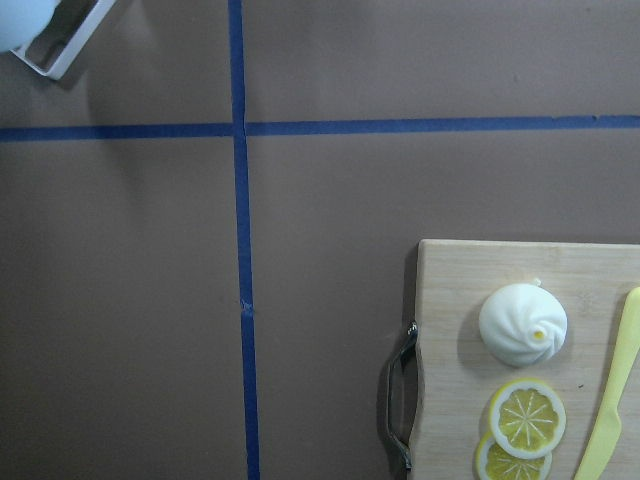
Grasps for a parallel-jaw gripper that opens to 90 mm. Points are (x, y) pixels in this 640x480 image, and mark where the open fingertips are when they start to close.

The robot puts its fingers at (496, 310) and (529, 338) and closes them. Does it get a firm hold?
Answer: No

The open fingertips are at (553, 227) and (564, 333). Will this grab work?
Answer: No

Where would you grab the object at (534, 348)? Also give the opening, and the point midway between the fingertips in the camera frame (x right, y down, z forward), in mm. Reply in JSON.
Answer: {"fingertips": [[486, 368], [545, 273]], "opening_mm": 81, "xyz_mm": [142, 57, 338]}

